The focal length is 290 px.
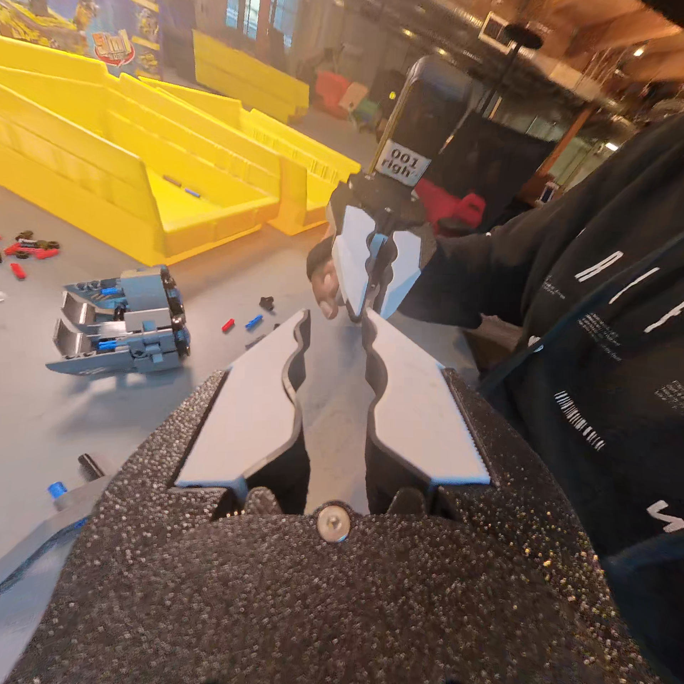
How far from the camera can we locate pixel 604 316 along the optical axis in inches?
8.85

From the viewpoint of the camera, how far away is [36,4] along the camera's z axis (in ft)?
1.210

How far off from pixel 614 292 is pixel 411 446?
25.4 centimetres

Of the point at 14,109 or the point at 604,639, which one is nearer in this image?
the point at 604,639

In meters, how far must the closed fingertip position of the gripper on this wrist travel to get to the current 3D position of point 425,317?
0.289

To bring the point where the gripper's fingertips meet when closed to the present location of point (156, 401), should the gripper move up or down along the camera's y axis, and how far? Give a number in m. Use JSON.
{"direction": "down", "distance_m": 0.054}

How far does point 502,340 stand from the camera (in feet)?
1.502

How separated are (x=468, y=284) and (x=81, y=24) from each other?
667mm

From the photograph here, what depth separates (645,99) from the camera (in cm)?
452.5

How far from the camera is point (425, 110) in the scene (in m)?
0.199

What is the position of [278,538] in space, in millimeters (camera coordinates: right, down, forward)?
(-11, 34, 50)

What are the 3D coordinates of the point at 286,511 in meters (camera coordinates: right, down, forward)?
(-0.033, 0.100, 0.169)

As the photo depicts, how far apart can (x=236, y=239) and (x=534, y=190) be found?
13.815 ft

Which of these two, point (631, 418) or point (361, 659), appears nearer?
point (361, 659)

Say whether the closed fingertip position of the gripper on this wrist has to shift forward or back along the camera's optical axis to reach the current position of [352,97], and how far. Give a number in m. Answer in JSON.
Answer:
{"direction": "forward", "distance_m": 2.608}

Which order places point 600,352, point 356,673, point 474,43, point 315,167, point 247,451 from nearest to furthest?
1. point 356,673
2. point 247,451
3. point 600,352
4. point 315,167
5. point 474,43

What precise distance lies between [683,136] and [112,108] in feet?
2.140

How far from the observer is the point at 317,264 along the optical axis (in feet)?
0.769

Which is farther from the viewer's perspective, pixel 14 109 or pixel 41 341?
pixel 14 109

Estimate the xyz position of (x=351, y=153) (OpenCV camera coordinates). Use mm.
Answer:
(35, -676, 1030)

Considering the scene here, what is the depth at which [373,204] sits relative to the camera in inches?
8.92

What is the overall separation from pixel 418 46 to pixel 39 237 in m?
5.968

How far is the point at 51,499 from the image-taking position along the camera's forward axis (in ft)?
0.453

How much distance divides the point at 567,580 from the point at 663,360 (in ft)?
0.707

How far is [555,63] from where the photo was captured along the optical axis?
4469 millimetres

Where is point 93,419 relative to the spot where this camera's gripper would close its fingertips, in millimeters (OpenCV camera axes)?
(-147, 60, 17)

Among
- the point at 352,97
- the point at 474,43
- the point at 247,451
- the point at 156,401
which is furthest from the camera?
the point at 474,43
